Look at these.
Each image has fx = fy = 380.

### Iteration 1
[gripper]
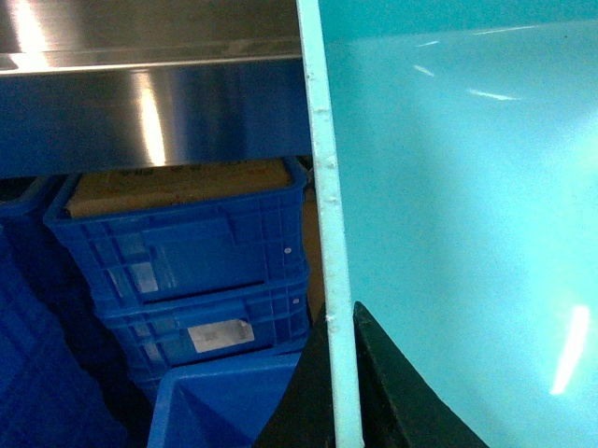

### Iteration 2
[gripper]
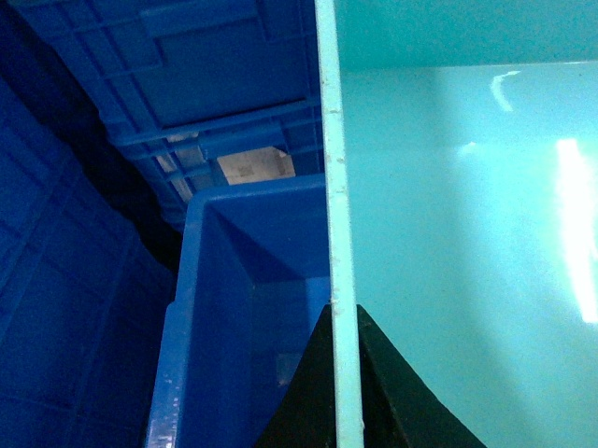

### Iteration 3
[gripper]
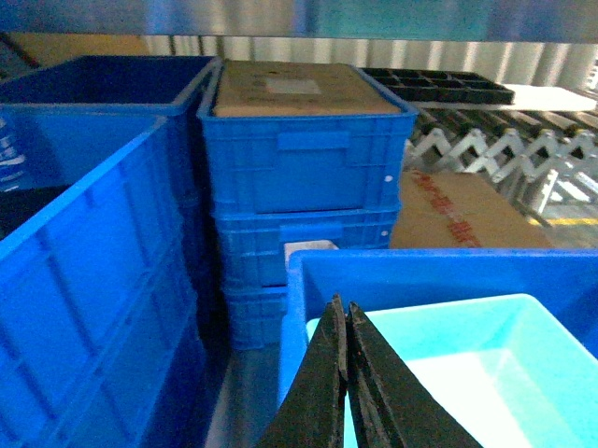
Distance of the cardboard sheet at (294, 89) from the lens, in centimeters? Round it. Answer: 70 cm.
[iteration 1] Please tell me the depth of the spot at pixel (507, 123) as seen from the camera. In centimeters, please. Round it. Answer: 18 cm.
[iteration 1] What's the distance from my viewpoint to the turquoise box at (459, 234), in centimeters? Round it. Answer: 17 cm.
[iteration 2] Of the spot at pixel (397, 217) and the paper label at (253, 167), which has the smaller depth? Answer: The spot at pixel (397, 217).
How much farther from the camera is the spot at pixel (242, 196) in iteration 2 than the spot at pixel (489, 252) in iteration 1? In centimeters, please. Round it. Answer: 18 cm.
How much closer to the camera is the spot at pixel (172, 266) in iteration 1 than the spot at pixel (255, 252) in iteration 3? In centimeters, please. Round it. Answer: 14 cm.
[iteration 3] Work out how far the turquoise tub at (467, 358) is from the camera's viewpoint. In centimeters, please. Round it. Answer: 55 cm.
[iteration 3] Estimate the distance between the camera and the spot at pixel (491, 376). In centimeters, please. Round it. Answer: 53 cm.
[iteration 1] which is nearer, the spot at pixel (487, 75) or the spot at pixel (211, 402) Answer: The spot at pixel (487, 75).
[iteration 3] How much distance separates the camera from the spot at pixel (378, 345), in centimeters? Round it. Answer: 8 cm.
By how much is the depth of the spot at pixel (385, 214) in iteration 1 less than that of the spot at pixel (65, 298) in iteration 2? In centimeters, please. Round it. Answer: 28 cm.
